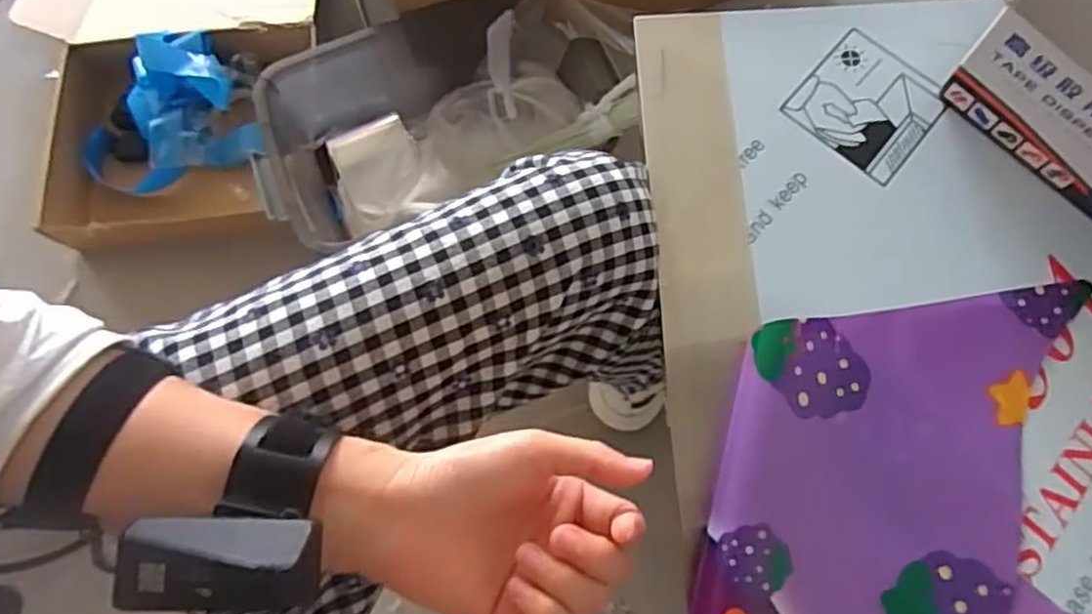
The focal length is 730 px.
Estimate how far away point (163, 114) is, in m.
0.911
